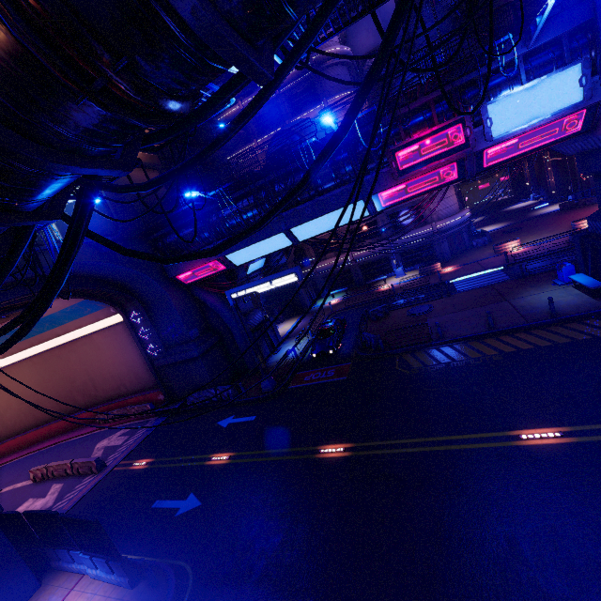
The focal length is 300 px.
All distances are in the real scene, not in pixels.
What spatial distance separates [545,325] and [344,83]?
17.5m

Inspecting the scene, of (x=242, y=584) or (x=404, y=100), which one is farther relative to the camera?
(x=404, y=100)

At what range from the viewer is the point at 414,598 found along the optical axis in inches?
285

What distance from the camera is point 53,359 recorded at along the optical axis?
88.5 ft

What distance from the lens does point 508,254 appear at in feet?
93.0

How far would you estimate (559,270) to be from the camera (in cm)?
1891

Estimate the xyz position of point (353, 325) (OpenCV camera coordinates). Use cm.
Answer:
(470, 220, 2662)

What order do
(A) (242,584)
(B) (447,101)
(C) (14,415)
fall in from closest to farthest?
(B) (447,101), (A) (242,584), (C) (14,415)

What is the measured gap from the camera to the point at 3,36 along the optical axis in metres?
2.08

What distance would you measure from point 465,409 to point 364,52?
46359 mm

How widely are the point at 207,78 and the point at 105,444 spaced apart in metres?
27.2

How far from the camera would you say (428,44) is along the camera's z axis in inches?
232

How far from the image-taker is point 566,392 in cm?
1126

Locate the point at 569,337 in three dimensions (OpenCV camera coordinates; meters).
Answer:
(12.70, 1.75, 14.18)

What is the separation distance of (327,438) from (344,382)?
4552 mm

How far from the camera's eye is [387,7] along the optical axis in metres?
38.6

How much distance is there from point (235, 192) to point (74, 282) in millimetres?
11393

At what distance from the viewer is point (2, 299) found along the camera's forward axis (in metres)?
15.3

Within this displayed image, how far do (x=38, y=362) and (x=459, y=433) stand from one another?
3362 centimetres

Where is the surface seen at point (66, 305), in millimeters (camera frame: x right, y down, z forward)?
(-17896, 395, 22953)

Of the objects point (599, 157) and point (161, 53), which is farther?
point (599, 157)

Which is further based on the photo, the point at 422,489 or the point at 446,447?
the point at 446,447

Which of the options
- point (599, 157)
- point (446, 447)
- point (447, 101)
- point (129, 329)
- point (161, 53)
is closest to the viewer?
point (161, 53)
